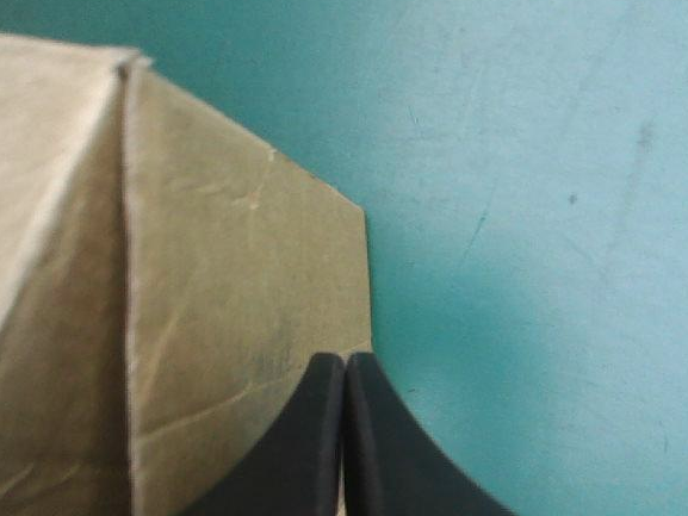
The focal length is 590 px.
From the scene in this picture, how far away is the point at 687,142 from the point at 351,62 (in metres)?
0.145

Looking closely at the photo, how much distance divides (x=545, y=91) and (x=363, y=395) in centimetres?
19.7

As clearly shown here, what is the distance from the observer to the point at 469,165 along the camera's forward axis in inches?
10.17

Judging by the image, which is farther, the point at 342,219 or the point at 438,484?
the point at 342,219

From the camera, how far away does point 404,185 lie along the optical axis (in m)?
0.264

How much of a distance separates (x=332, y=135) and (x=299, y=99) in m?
0.023

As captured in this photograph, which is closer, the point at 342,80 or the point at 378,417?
the point at 378,417

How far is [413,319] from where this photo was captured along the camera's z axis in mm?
263

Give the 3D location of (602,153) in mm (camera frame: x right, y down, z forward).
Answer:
(107, -44, 247)

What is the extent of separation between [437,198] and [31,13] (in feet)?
0.760

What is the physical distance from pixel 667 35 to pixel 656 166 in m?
0.054

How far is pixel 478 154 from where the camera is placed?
0.257 m

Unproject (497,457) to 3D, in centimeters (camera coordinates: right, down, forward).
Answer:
(6.5, 8.4, 25.5)

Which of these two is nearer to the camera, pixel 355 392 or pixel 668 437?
pixel 355 392

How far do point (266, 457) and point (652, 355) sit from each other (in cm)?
21.1

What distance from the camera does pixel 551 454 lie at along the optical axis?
0.250 meters

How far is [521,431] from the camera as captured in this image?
0.830 feet

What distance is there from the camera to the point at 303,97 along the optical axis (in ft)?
0.899

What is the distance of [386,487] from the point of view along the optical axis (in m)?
0.074

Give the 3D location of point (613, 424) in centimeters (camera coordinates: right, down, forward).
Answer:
(11.0, 6.8, 24.6)

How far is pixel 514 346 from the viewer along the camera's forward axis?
0.834ft
